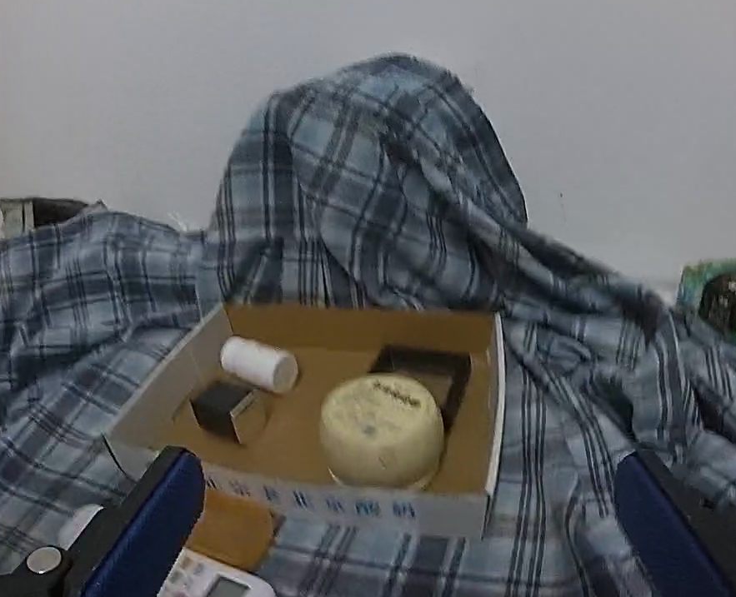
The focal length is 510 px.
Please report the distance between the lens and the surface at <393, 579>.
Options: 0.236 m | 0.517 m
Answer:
0.236 m
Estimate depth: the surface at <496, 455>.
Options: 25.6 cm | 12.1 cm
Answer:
25.6 cm
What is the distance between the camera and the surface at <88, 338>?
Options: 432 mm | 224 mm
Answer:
432 mm
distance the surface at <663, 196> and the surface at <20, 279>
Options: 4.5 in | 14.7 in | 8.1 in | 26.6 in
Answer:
26.6 in
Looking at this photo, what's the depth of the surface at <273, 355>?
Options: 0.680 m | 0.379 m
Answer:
0.379 m
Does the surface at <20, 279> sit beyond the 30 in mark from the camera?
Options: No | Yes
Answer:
No
